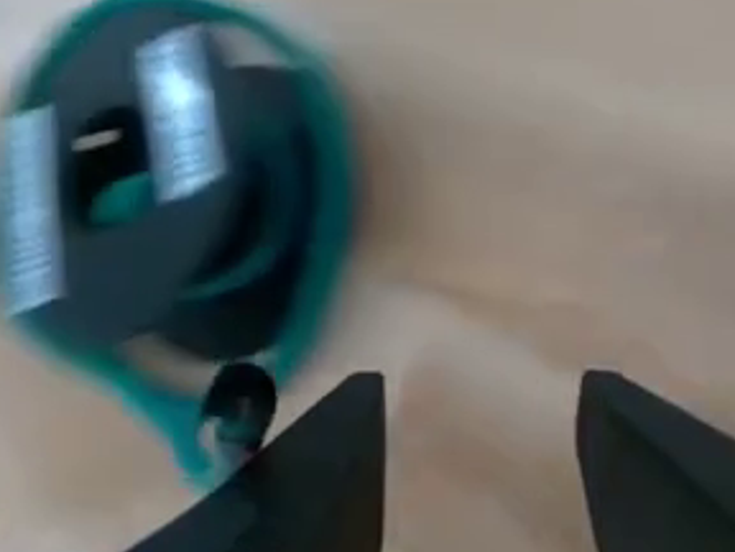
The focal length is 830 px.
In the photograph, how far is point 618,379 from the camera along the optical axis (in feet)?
0.314

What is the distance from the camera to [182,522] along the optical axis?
0.065 metres

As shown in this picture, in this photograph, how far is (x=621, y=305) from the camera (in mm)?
134

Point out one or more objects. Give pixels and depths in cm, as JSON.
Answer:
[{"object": "small dark spool", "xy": [167, 187], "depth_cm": 14.6}]

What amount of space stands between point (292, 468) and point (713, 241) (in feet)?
0.280

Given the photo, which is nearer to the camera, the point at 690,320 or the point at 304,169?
the point at 690,320

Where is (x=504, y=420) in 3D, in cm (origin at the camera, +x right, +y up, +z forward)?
(2.4, -2.5, 14.1)

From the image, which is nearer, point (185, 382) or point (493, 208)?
point (493, 208)

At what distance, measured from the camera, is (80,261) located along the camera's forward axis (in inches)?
6.03

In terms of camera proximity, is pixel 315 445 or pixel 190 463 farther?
pixel 190 463

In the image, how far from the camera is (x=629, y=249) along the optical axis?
0.135 m

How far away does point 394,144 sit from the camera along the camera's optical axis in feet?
0.538

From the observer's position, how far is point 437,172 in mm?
157

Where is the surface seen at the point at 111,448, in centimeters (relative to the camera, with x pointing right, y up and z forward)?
(-5.8, -3.9, 19.1)

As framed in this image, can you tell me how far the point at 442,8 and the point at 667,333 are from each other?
0.079 m

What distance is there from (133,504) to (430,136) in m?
0.103

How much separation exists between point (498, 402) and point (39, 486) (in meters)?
0.121

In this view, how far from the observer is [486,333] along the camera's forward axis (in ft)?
0.478
